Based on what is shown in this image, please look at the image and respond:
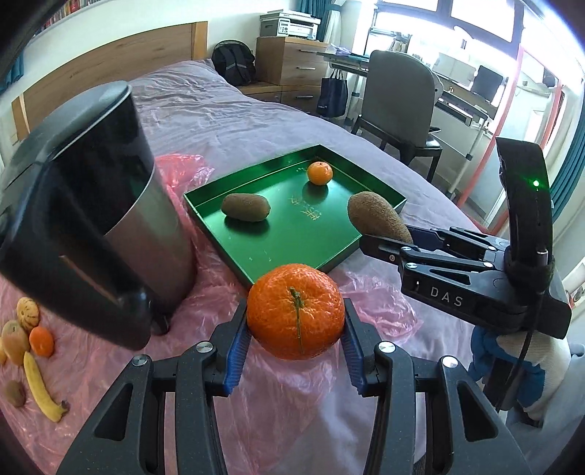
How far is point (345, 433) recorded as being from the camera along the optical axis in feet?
0.52

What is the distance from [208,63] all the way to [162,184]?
1.62 m

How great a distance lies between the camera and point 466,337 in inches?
8.94

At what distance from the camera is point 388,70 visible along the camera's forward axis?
2.481 feet

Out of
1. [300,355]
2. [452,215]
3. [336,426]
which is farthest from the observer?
[452,215]

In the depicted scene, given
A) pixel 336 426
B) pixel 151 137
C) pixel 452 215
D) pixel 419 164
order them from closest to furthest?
pixel 336 426 → pixel 452 215 → pixel 151 137 → pixel 419 164

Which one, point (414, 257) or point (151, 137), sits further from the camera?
point (151, 137)

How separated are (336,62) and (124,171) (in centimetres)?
161.8

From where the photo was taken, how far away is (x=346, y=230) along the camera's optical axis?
0.33 metres

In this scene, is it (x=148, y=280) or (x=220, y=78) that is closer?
(x=148, y=280)

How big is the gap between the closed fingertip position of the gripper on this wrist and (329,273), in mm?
154

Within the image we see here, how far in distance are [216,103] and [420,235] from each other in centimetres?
82.9

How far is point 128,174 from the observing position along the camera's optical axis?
12.1 cm

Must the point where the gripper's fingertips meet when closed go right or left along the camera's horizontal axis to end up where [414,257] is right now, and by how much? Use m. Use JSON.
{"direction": "right", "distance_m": 0.081}

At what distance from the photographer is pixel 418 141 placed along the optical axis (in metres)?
0.90

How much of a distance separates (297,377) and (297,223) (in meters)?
0.21

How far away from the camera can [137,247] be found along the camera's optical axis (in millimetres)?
155

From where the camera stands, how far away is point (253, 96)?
1.34 m

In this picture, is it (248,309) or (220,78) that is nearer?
(248,309)

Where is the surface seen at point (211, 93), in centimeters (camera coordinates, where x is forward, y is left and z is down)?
(85.2, 39.7, -74.4)

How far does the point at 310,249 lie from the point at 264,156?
243 mm

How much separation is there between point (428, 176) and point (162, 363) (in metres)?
1.58

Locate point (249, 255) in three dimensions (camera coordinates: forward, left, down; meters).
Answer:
(0.287, 0.056, 0.011)

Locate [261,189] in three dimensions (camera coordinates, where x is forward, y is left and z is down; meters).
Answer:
(0.373, 0.054, -0.098)

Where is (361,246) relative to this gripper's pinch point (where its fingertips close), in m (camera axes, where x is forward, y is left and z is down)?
(0.059, -0.059, -0.035)

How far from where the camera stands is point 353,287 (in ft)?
0.82

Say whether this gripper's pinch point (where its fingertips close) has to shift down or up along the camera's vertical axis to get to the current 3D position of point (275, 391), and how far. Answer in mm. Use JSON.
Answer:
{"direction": "down", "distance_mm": 100}
